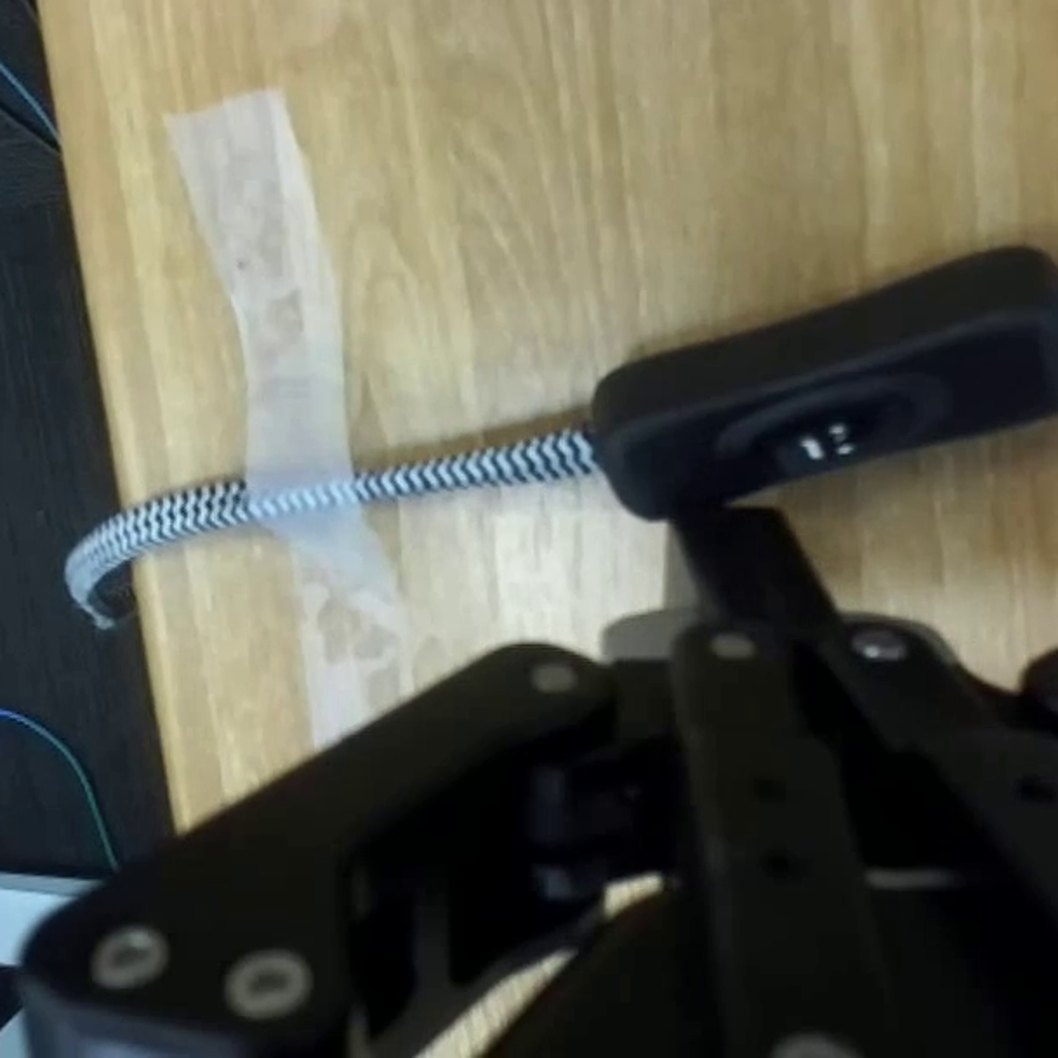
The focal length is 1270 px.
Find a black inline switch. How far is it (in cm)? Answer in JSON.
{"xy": [937, 360], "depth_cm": 14.1}
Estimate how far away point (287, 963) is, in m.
0.09
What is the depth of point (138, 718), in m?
1.11
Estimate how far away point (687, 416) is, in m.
0.15
